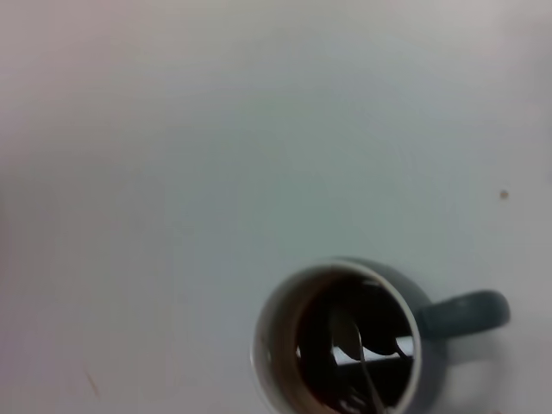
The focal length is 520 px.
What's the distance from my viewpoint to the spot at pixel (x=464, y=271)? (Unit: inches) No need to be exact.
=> That's 12 inches.
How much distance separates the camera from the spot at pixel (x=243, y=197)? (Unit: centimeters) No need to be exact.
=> Maybe 37 centimeters.
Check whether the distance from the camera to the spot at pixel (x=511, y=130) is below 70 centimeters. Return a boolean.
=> True
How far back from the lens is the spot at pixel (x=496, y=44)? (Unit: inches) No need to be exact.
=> 13 inches, roughly.
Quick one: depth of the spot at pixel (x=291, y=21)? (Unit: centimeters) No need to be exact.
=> Approximately 39 centimeters.
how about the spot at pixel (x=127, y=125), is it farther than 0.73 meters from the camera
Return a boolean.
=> False
